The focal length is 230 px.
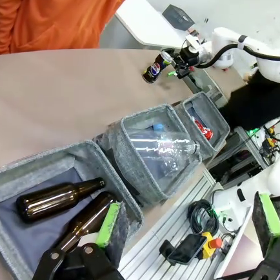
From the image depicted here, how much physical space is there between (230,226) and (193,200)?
0.711ft

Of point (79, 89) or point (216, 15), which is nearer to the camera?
point (79, 89)

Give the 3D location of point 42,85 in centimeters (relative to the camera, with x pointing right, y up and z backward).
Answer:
(-26.7, 15.0, -58.9)

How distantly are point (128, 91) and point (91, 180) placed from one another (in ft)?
1.47

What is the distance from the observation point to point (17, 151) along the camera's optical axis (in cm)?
45.5

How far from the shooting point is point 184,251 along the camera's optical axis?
2.118ft

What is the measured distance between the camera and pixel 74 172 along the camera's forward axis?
19.68 inches

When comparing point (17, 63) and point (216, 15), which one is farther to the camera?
point (216, 15)

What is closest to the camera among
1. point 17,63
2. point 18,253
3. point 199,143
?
point 18,253

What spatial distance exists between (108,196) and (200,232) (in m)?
0.51

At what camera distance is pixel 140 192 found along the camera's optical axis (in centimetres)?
52.8

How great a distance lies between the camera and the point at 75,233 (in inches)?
16.15

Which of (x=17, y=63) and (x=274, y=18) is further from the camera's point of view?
(x=274, y=18)

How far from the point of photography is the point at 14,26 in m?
0.62

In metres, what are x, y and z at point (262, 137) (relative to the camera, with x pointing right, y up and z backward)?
(1.128, 0.022, -1.961)

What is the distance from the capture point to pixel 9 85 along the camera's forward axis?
51.5 cm

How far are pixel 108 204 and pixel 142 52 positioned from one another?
2.740 feet

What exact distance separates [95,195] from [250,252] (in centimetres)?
79.5

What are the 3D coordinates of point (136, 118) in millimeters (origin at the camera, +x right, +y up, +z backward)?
(-10, 60, -646)

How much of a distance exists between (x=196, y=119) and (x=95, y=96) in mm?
502

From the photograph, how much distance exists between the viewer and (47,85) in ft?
1.97

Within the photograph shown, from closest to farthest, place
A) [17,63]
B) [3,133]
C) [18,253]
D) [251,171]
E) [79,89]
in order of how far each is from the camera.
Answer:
[18,253], [3,133], [17,63], [79,89], [251,171]

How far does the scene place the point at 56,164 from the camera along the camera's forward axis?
473 mm
